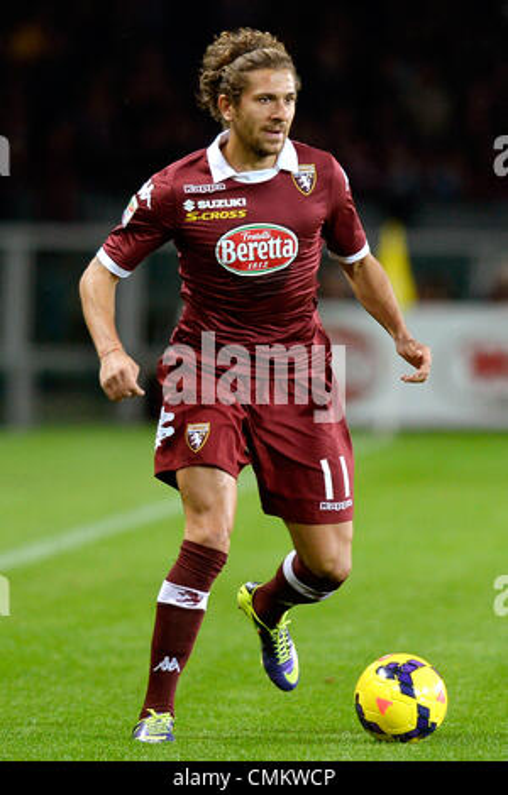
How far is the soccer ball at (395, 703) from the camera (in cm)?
1032.0
